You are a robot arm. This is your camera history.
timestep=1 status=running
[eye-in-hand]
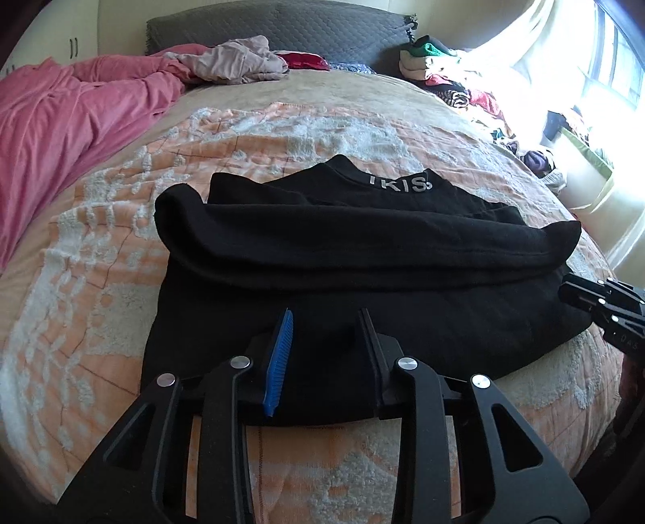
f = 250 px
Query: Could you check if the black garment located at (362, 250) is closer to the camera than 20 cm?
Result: Yep.
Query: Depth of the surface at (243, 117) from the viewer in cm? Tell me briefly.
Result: 39.9 cm from the camera.
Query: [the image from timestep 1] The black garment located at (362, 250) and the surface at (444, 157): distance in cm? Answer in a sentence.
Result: It's about 37.4 cm.
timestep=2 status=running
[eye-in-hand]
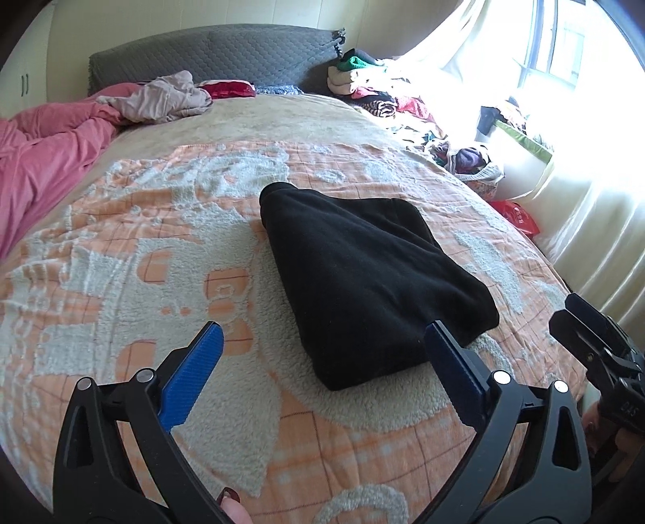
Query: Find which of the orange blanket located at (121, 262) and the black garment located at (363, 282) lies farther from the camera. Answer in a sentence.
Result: The orange blanket is more distant.
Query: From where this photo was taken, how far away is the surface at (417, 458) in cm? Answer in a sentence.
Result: I'd estimate 14.1 cm.
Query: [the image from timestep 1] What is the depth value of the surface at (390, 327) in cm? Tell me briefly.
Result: Approximately 12.9 cm.
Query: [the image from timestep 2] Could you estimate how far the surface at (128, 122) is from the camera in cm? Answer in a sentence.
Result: The camera is 70.4 cm from the surface at (128, 122).
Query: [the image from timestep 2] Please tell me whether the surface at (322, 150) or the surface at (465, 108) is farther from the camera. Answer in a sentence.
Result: I'd go with the surface at (465, 108).
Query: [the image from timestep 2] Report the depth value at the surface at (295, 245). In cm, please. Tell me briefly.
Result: 21.6 cm or so.
